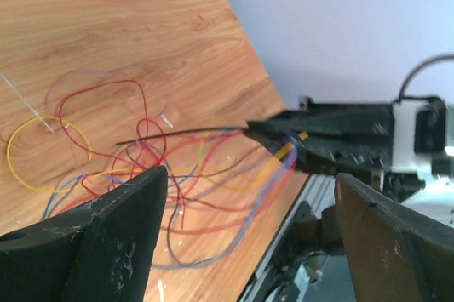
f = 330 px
### Robot, how far forward along the gripper's pointing direction is the thin white scrap @ column 161, row 286 from your fingertips? Write numbers in words.
Four centimetres

### In this picture, the thin white scrap @ column 161, row 286 is left of the gripper or right?
Left

